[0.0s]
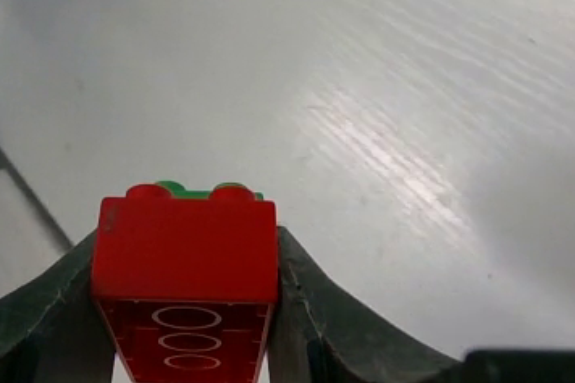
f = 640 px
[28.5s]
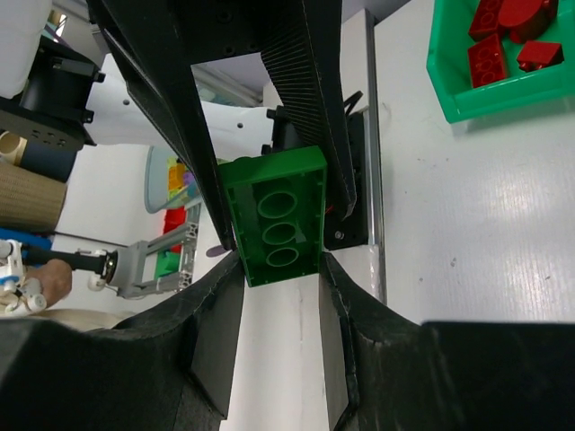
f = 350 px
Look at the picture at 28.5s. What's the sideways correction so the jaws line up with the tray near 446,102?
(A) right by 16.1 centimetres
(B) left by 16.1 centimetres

(A)

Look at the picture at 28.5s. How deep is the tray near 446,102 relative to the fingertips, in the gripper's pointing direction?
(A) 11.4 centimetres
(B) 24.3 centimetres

(B)

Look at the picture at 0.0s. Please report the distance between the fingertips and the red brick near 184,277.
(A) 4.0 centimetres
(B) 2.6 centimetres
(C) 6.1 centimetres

(A)

